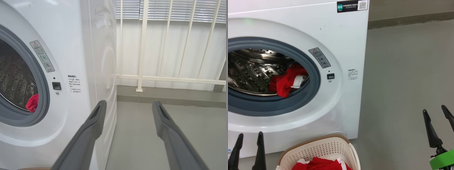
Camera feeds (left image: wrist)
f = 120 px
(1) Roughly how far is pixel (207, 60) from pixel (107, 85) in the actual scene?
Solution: Approximately 1321 mm.
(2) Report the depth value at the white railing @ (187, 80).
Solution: It's about 1176 mm away.
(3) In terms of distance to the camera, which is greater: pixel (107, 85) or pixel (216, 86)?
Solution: It would be pixel (216, 86).
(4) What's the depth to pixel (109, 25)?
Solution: 497 mm from the camera.
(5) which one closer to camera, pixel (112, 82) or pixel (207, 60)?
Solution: Should be pixel (112, 82).
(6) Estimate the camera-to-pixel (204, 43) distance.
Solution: About 1147 mm.
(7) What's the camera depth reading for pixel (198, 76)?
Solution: Pixel (198, 76) sits about 1146 mm away.
